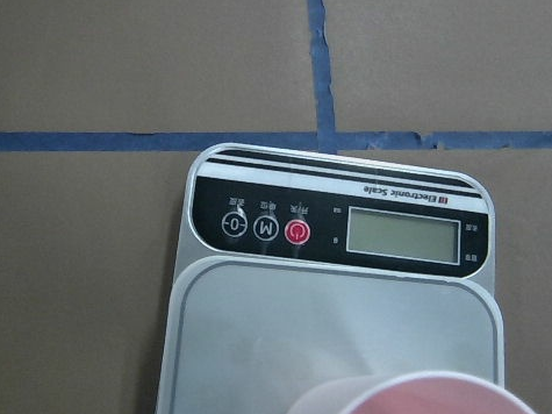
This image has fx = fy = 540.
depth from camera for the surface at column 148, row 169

26.9 cm

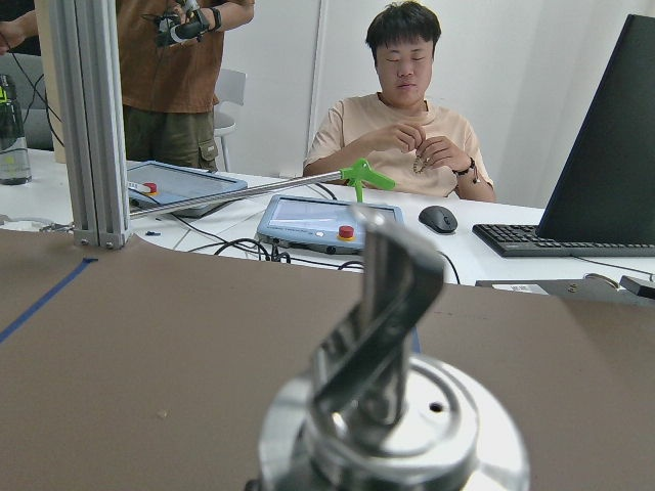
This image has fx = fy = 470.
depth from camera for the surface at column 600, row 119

62.8 cm

